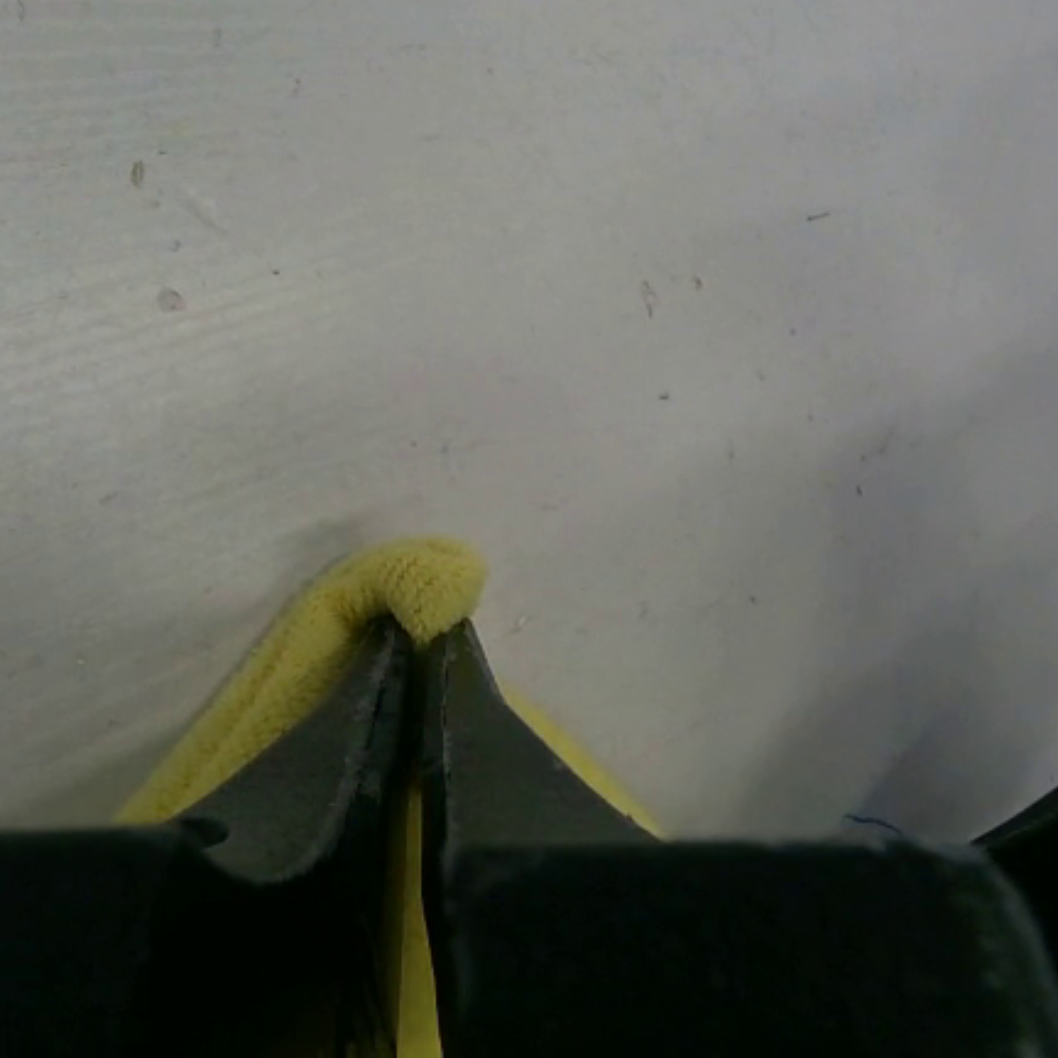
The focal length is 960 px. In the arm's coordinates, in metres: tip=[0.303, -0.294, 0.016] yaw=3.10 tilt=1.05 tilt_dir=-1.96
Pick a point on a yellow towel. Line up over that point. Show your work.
Yellow towel: at (424, 581)
Where the gripper would land: (399, 632)
Offset right in the image ~ -0.005 m, ignoring height (the point only appears right of the landing spot because of the viewpoint)
Offset up in the image ~ 0.009 m
Image right, in the arm's axes = (cos(yaw), sin(yaw)) = (cos(3.10), sin(3.10)) = (-0.999, 0.042)
Image up, in the arm's axes = (-sin(yaw), cos(yaw)) = (-0.042, -0.999)
Move = offset right * image right + offset up * image up = -0.005 * (-0.999, 0.042) + 0.009 * (-0.042, -0.999) = (0.005, -0.009) m
New position = tip + move = (0.303, -0.294) + (0.005, -0.009) = (0.308, -0.303) m
Length of the move = sqrt(0.005**2 + (-0.009)**2) = 0.010 m
Lined up to begin with (within 0.02 m)? 0.010 < 0.02, so yes
